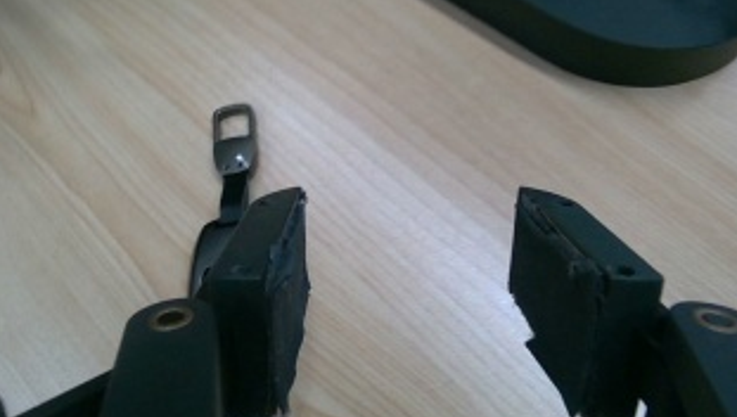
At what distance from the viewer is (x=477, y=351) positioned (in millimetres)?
212

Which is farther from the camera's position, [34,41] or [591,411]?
[34,41]

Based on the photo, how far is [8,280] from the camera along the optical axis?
23.6 centimetres

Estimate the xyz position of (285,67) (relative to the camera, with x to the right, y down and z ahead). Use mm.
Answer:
(-45, -76, 276)

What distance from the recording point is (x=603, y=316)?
72 millimetres

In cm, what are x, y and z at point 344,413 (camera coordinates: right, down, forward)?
(-0.9, 8.1, 20.6)

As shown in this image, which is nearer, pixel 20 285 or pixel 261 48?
pixel 20 285

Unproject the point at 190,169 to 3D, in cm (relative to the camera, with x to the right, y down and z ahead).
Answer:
(-8.8, -1.9, 25.5)

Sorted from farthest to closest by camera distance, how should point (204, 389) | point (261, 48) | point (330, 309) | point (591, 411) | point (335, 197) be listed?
point (261, 48)
point (335, 197)
point (330, 309)
point (591, 411)
point (204, 389)

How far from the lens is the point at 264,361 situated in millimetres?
74

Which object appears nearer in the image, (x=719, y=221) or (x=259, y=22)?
(x=719, y=221)

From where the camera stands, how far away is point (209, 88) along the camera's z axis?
273 millimetres

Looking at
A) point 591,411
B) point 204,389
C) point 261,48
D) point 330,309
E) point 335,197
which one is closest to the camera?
point 204,389

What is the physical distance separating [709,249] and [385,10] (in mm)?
200

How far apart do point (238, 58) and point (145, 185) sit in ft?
0.281

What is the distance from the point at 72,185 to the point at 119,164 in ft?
0.082

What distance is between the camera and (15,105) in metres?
0.277

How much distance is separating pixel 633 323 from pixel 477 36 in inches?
9.15

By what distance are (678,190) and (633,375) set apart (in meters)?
0.194

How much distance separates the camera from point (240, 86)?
10.75 inches

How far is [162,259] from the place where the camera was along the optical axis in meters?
0.236

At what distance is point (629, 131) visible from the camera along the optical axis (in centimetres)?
24.8

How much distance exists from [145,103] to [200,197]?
0.068m
